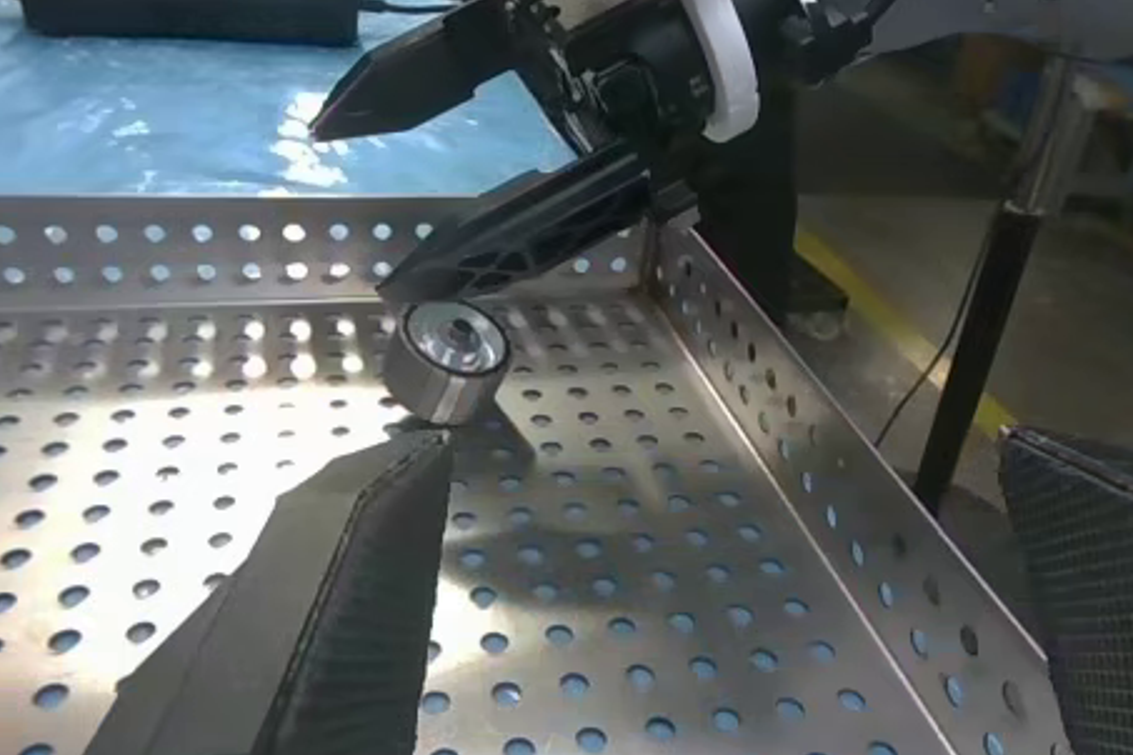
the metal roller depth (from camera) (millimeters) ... 279
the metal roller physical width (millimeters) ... 31
